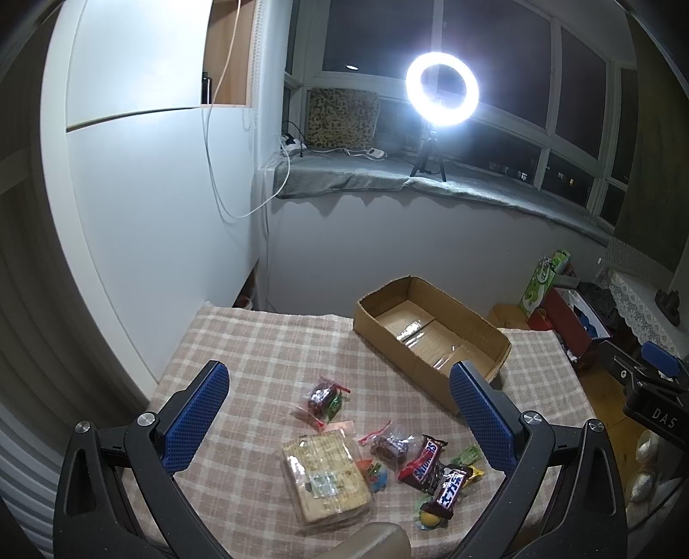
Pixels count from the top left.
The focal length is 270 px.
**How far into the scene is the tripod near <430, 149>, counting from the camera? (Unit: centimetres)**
78.4 centimetres.

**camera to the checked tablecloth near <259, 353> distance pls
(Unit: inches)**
16.8 inches.

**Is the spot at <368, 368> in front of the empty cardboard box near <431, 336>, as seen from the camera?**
Yes.

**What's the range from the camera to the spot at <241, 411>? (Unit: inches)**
13.0 inches.

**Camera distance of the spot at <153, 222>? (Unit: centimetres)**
31.8 centimetres.

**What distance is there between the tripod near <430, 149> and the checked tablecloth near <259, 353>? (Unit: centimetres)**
81.7 centimetres.

